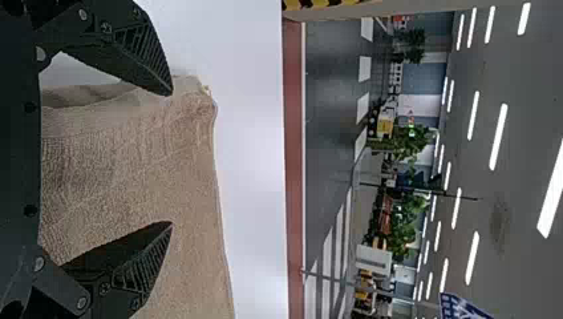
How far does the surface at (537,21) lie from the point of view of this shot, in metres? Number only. 4.301
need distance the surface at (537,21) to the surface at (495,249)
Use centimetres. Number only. 370.6
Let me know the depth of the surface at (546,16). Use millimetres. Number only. 4055
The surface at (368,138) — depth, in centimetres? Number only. 882.4
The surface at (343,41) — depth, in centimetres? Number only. 461.4
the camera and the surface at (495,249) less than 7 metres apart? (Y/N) Y.
